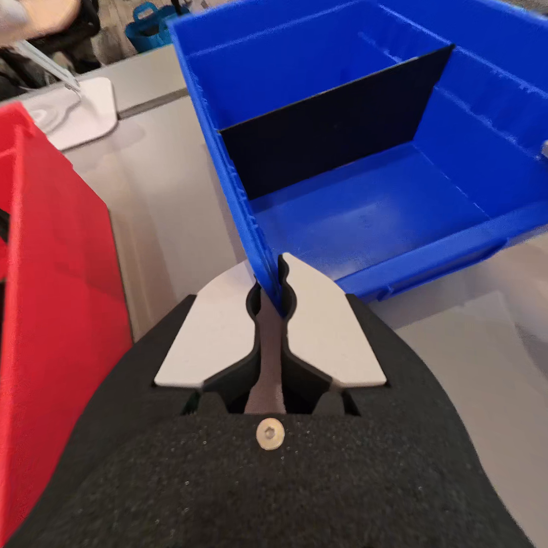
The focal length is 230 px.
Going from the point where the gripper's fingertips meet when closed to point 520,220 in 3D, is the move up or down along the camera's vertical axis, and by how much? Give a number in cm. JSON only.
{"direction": "up", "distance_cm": 2.1}

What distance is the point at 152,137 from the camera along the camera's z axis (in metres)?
0.311

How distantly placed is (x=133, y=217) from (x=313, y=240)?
20.0 centimetres

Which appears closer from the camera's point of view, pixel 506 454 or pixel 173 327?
pixel 173 327

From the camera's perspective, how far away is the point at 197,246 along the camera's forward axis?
23.0 cm

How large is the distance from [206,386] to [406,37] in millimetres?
321

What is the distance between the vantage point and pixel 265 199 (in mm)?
234

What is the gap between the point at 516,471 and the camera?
0.451 feet

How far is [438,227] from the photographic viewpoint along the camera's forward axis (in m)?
0.198

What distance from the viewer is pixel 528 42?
0.144m

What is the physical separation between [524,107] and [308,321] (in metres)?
0.214

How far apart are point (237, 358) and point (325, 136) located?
20.7 centimetres

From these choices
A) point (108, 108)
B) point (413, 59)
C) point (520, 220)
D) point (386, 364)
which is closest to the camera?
point (386, 364)

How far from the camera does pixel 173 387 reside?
0.062 metres

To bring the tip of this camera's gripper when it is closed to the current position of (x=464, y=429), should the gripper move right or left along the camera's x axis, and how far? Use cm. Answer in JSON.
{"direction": "right", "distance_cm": 4.5}

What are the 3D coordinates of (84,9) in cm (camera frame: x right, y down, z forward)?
(-89.5, -125.3, 108.8)

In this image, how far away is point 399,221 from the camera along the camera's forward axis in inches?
8.07

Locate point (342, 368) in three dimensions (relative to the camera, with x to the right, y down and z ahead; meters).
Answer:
(0.020, 0.027, 0.066)

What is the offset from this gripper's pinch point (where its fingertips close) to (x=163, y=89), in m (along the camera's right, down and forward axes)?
(-0.170, -0.277, 0.214)

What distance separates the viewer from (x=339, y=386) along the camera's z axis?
0.062m

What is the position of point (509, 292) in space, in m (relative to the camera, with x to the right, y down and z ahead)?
(0.184, 0.015, 0.180)

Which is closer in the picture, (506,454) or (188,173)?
(506,454)

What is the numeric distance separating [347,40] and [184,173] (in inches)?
9.28

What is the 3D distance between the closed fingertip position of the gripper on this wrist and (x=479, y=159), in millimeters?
195

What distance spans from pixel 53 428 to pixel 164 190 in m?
0.237

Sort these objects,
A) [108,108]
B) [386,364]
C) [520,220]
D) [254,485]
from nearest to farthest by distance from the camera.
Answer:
[254,485] < [386,364] < [520,220] < [108,108]

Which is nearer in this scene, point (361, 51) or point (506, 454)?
point (506, 454)
